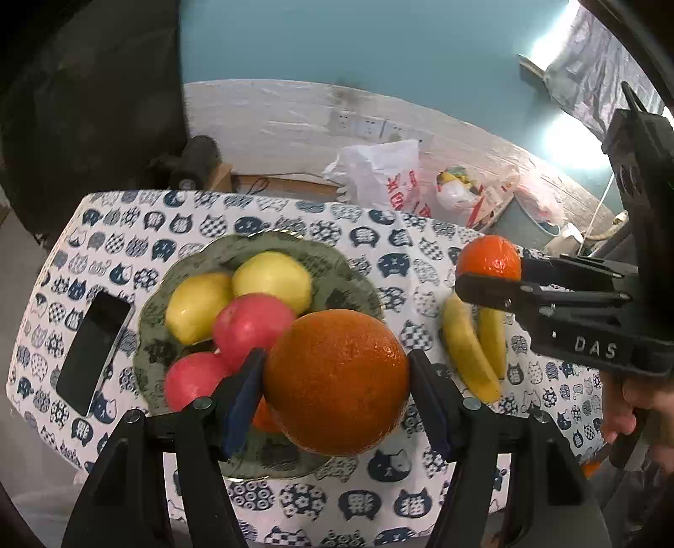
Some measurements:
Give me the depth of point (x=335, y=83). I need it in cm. 58.5 centimetres.
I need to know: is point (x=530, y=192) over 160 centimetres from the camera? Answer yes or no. No.
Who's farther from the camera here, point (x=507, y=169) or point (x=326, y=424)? Point (x=507, y=169).
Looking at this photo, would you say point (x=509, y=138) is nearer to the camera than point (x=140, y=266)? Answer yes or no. No.
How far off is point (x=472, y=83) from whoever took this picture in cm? 51.7 centimetres.
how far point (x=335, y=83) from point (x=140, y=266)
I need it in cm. 69.2 centimetres.
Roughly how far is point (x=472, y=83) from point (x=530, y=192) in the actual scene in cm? 41.3 centimetres.
